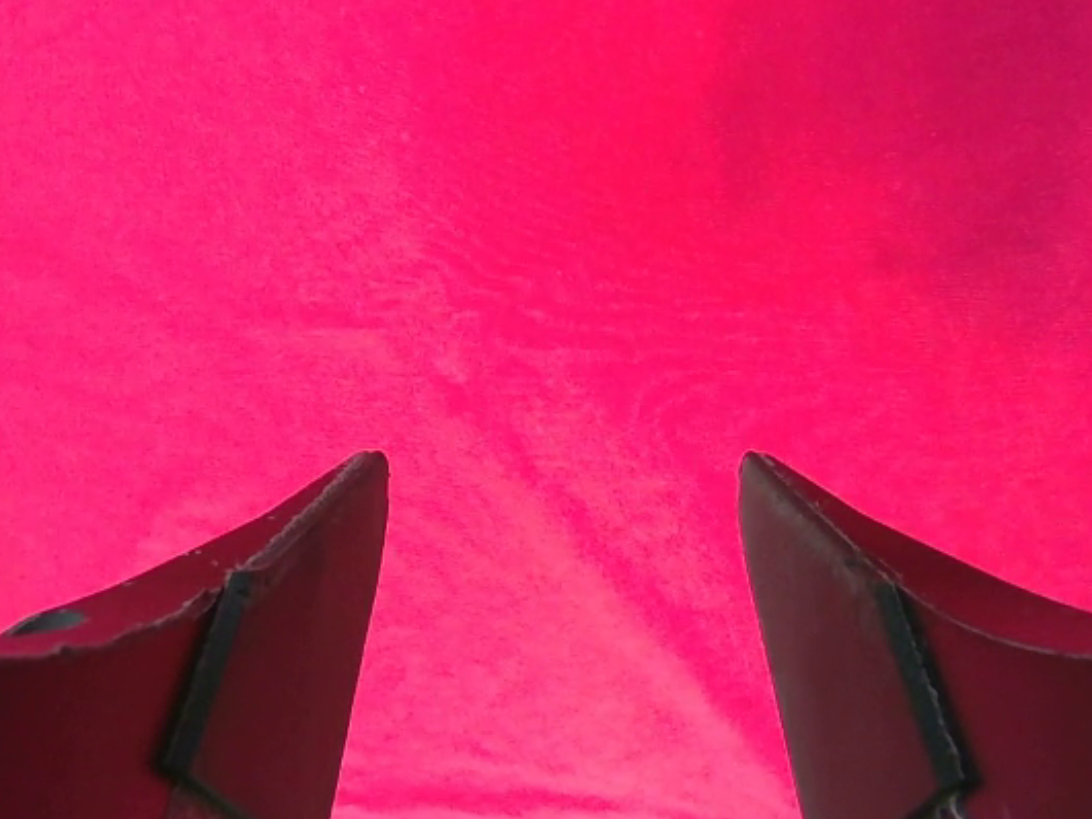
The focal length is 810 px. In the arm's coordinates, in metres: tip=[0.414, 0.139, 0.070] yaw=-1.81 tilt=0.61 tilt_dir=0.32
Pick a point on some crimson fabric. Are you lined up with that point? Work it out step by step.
Crimson fabric: pixel (572, 184)
Spot straight below the gripper: (643, 369)
Error right in the image ~ -0.017 m
Error up in the image ~ 0.045 m
Image right, in the arm's axes = (cos(yaw), sin(yaw)) = (cos(-1.81), sin(-1.81)) = (-0.237, -0.972)
Image up, in the arm's axes = (-sin(yaw), cos(yaw)) = (0.972, -0.237)
Move = error right * image right + error up * image up = -0.017 * (-0.237, -0.972) + 0.045 * (0.972, -0.237) = (0.048, 0.006) m
Goal = tip + move = (0.414, 0.139) + (0.048, 0.006) = (0.462, 0.145) m
Distance to move = sqrt(0.048**2 + 0.006**2) = 0.048 m
Lined up (within 0.02 m)? 0.048 >= 0.02, so no
